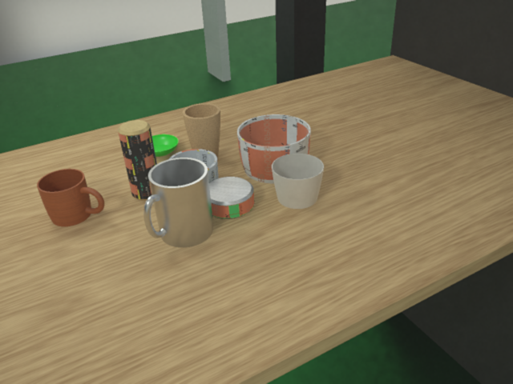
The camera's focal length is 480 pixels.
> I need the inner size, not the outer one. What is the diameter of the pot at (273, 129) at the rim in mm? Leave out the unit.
129
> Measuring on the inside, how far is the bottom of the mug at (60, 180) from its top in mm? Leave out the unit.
67
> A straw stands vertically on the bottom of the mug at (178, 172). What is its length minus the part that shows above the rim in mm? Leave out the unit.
105
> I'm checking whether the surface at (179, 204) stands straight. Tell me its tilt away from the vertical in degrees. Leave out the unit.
0
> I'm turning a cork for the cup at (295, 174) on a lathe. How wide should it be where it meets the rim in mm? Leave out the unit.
84
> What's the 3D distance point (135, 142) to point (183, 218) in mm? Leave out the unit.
169
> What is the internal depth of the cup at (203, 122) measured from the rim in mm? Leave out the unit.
101
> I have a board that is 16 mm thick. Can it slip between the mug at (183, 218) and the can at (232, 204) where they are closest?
No
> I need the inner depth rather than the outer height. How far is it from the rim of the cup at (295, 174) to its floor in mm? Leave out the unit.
61
